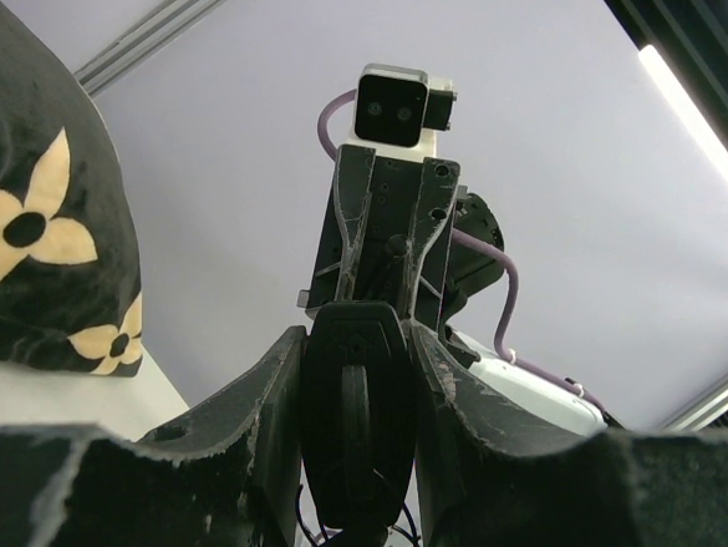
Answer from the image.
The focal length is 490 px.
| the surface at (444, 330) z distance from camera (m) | 0.390 |
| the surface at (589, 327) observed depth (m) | 0.806 |
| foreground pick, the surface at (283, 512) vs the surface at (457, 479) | surface at (457, 479) |
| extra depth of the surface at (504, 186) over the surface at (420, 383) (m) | 0.684 |
